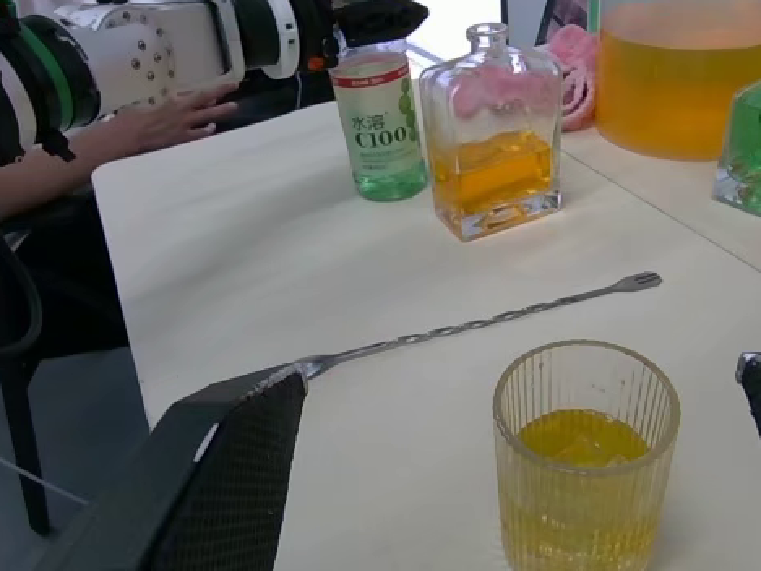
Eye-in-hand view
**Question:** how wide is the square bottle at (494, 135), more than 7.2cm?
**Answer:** yep

